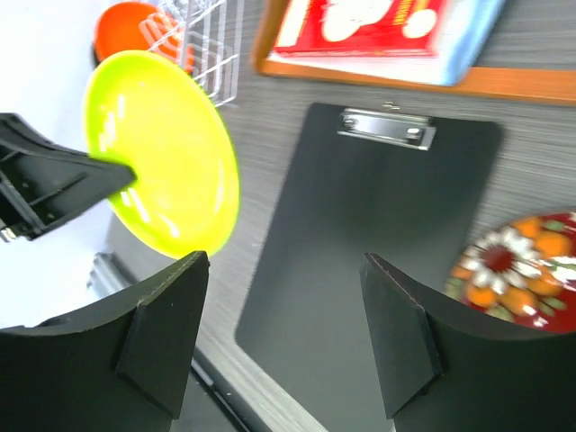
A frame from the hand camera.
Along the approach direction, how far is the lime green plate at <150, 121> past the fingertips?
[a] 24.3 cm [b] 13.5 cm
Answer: b
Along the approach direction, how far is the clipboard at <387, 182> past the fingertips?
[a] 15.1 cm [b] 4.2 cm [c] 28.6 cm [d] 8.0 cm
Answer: a
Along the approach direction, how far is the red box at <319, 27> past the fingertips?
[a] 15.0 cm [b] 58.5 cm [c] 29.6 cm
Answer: c
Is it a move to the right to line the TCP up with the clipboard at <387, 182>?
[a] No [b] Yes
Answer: b
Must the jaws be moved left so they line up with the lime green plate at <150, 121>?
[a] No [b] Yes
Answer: b
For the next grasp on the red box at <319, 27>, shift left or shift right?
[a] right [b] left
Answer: a
